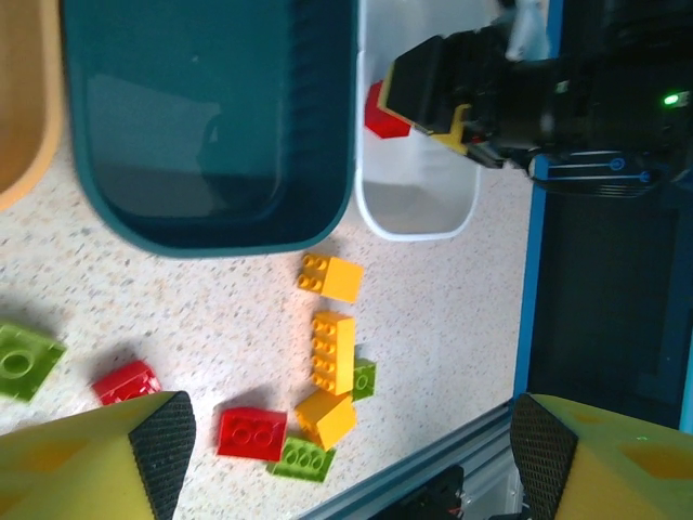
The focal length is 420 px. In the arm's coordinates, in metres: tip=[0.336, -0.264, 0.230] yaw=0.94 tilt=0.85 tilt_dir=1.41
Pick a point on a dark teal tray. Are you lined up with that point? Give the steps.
Dark teal tray: pixel (206, 130)
Where the gripper would land, going straight down: (92, 285)
Offset right in the picture ~ 0.072 m
Offset up in the picture ~ 0.096 m
Picture right, in the arm's axes = (cos(yaw), sin(yaw)) = (cos(0.94), sin(0.94)) = (0.590, 0.808)
Picture up, in the arm's axes = (-sin(yaw), cos(yaw)) = (-0.808, 0.590)
Move = offset right * picture right + offset up * picture up = 0.072 * (0.590, 0.808) + 0.096 * (-0.808, 0.590) = (-0.035, 0.115) m
Goal = tip + move = (0.336, -0.264) + (-0.035, 0.115) = (0.301, -0.149) m
Distance to move = sqrt((-0.035)**2 + 0.115**2) = 0.120 m
Lined up (within 0.02 m)? 0.120 >= 0.02, so no
